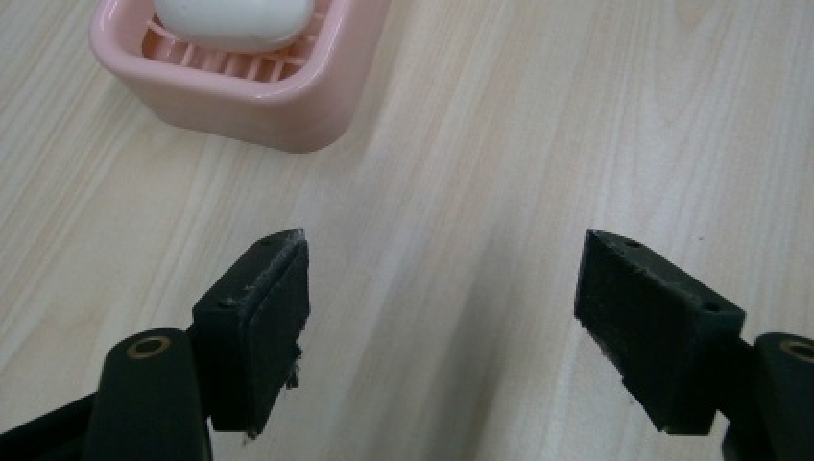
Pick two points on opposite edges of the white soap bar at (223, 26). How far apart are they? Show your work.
Physical size ≈ 4.4 cm
Edges: (166, 26), (304, 26)
Size in pixels = 304 - 166 = 138 px
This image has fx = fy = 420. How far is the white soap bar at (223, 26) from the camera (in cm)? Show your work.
Depth = focal length · physical size / size in pixels = 420 · 4.4 / 138 = 13.4 cm
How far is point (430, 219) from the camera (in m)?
0.149
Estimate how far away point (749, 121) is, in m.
0.153
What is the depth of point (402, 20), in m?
0.169
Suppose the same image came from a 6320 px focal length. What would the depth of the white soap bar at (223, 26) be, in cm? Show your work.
Depth = focal length · physical size / size in pixels = 6320 · 4.4 / 138 = 201.5 cm
